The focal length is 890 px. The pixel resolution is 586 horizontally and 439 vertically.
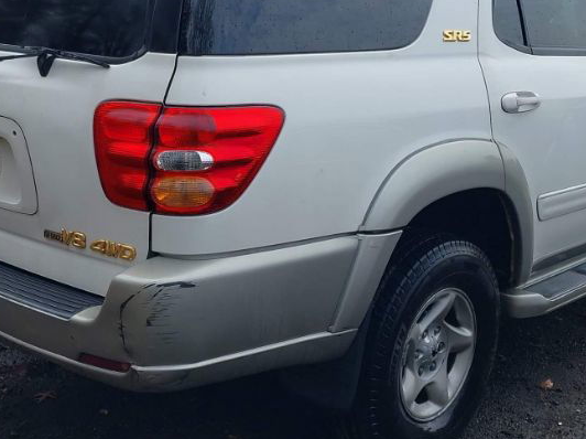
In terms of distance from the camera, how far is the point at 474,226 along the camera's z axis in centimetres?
337

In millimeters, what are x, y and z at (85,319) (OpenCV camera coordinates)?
(-561, 268, 2429)

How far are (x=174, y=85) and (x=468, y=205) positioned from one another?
1.40 metres

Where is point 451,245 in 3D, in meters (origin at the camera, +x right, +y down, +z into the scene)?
(0.54, 0.09, 3.10)

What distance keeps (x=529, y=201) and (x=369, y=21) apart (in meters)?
1.02

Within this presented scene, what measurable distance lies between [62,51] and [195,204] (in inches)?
26.3

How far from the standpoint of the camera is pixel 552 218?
141 inches

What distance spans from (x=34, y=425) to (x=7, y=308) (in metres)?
0.96

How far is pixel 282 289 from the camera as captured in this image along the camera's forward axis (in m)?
2.50

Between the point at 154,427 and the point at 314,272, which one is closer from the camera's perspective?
the point at 314,272

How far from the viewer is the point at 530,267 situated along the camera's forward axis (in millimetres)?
3523

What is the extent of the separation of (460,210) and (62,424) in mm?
1698

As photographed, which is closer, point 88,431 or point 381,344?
point 381,344

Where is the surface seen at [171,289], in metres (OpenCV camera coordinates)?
(-0.31, 0.18, 2.31)

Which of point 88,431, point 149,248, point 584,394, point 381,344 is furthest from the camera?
point 584,394

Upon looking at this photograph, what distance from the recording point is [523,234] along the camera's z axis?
11.1ft

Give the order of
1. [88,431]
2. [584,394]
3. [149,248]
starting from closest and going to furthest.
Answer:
1. [149,248]
2. [88,431]
3. [584,394]

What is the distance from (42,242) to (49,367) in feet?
4.62

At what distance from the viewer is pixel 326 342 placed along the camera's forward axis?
268 centimetres

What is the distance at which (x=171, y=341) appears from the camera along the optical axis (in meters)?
2.35

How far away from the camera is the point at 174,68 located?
233cm

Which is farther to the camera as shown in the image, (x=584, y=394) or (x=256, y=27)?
(x=584, y=394)

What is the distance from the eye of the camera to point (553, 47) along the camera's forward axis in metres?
3.56
